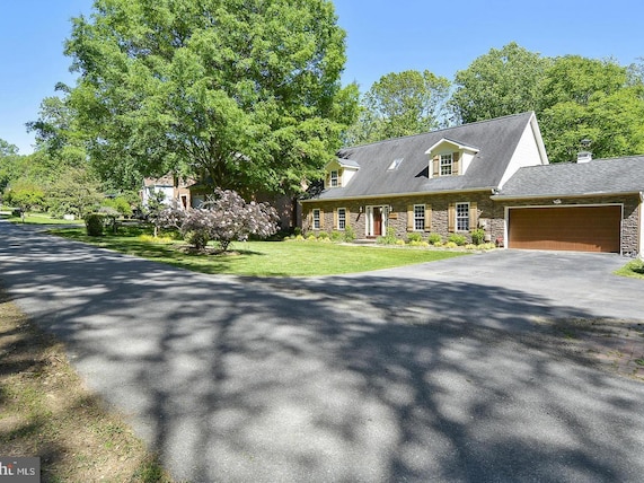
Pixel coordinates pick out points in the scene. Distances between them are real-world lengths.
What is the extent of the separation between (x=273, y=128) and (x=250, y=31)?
5216 millimetres

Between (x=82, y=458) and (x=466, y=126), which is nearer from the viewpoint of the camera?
(x=82, y=458)

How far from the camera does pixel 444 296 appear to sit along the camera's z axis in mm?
8480

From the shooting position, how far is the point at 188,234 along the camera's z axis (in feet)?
51.6

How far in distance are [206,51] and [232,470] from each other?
836 inches

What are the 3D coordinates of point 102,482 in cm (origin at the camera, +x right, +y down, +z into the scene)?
(-136, 149, 238)

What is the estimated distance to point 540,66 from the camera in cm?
3937

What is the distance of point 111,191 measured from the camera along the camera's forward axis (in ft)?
136

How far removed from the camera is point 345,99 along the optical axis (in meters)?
26.1

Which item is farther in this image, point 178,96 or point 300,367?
point 178,96

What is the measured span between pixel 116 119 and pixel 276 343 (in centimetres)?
2149

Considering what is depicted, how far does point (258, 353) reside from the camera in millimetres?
4560

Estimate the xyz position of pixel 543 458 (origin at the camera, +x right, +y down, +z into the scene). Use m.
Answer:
(1.58, 1.56, 2.76)

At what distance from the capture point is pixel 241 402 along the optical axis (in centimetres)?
342

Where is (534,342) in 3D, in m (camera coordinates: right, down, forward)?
(2.97, 1.41, 5.39)

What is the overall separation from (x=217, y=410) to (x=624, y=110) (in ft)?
122

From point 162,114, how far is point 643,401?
2074 centimetres

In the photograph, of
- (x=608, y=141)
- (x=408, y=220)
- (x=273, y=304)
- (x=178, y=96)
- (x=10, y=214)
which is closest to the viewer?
(x=273, y=304)

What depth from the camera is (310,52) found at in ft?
71.6

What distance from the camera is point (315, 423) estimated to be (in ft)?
10.2

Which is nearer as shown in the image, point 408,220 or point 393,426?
point 393,426

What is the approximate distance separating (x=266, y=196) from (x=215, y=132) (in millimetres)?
12109

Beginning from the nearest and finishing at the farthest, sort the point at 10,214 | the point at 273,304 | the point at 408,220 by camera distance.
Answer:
the point at 273,304 < the point at 408,220 < the point at 10,214
